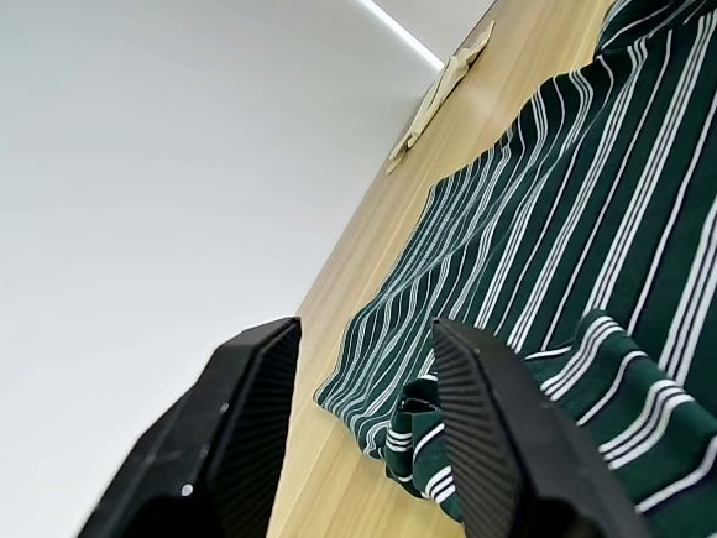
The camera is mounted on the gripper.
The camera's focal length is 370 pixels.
1. How far are the spot at pixel (330, 150) and the spot at pixel (624, 118) from each other, in metres?
0.754
2. Which lies at a shorter distance from the camera: the spot at pixel (315, 69) or the spot at pixel (485, 481)?
spot at pixel (485, 481)
3. What distance separates the spot at pixel (624, 118) from the camera, in metres?
0.211
4. Report the depth value at the spot at pixel (371, 233). Measure in metres.
0.658
5. Which is at less depth: the spot at pixel (330, 150) or the spot at pixel (0, 205)?
spot at pixel (0, 205)
6. What's the distance from my viewpoint to the spot at pixel (51, 177), in metres?
0.649
7. Give the 3D distance separating the spot at pixel (51, 177) and the spot at pixel (371, 233). Measure in metres.
0.559
8. What is the direct line distance between the spot at pixel (485, 481) and the spot at pixel (315, 69), in metres?
1.022
